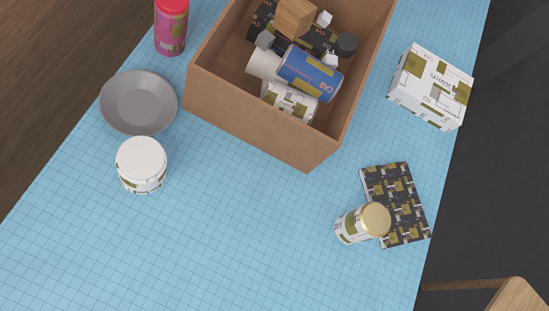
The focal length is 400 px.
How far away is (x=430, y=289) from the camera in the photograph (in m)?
1.547

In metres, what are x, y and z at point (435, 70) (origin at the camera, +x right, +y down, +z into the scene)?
(0.400, -0.210, 0.984)

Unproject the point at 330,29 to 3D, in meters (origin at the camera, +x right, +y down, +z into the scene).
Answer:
(0.142, -0.319, 1.004)

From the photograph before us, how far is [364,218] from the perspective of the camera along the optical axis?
0.720 meters

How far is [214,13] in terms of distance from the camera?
92.7cm

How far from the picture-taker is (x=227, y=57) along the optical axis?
893 mm

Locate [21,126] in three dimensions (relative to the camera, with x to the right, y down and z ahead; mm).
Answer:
(-646, -74, 1012)

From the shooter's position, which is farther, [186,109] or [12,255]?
[186,109]

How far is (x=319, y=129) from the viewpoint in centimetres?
89.6

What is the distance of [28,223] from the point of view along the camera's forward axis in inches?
26.68

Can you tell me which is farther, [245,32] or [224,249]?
[245,32]

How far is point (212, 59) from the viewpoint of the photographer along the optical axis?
2.732 feet

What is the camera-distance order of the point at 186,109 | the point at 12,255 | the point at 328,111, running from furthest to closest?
the point at 328,111 → the point at 186,109 → the point at 12,255

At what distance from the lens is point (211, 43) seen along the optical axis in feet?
2.403

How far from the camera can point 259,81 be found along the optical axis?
0.894 meters

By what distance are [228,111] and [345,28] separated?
1.390 feet

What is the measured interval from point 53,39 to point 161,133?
16.29 inches

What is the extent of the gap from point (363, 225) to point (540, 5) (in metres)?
1.413

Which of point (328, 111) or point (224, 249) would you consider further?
point (328, 111)

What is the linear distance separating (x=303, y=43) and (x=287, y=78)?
0.139 meters

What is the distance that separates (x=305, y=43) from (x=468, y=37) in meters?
0.577

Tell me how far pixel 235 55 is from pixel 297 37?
15.2 centimetres

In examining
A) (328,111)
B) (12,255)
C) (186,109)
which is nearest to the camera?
(12,255)
